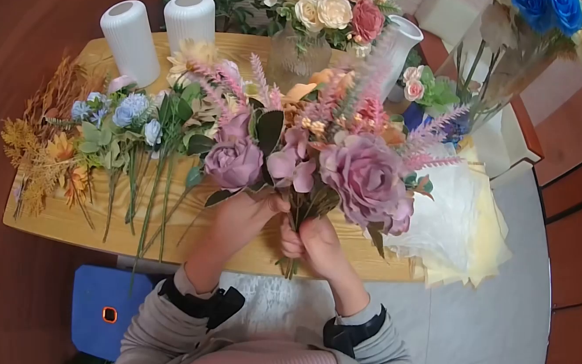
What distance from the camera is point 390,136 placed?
7.95 inches

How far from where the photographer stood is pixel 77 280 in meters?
0.57

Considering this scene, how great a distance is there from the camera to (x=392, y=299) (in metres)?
1.22

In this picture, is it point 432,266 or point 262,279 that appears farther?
point 262,279

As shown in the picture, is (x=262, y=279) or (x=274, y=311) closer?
(x=274, y=311)

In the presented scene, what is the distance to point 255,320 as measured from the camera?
45.7cm

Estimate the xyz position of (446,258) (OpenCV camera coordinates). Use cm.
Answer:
(30.1, 13.8, 43.8)

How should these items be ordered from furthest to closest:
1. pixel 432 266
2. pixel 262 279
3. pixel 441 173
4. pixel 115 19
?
pixel 262 279 > pixel 441 173 > pixel 432 266 > pixel 115 19

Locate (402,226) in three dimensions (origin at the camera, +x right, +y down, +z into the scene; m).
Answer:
(0.102, 0.039, 0.230)

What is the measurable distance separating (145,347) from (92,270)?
513 mm

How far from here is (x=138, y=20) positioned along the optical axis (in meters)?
0.39

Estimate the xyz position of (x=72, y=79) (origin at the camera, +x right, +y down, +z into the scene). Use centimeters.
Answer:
(-52.9, -27.1, 46.6)

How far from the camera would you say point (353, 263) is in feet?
1.48

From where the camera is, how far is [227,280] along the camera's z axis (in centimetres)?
55.0

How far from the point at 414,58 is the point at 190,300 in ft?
2.46

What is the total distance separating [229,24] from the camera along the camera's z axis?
4.489ft

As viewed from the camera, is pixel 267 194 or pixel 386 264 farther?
pixel 386 264

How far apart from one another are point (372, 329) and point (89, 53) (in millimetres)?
962

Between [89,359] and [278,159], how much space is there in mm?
975

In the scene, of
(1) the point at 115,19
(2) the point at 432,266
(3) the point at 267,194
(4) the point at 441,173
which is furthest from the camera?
(4) the point at 441,173

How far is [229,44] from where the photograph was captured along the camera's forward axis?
627 mm

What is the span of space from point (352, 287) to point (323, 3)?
407mm

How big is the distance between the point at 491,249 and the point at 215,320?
2.124 ft
